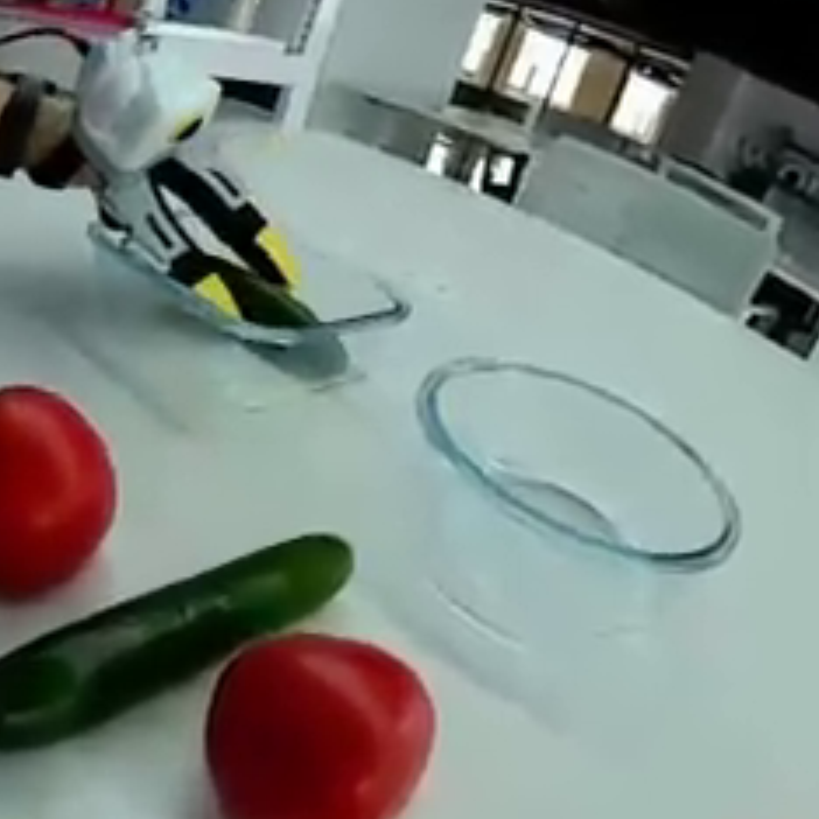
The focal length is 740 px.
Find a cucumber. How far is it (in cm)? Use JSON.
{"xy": [47, 691], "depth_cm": 19.2}
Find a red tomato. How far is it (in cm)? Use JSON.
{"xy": [320, 719], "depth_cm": 18.9}
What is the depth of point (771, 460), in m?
0.612
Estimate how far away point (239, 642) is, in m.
0.248
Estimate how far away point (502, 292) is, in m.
0.729
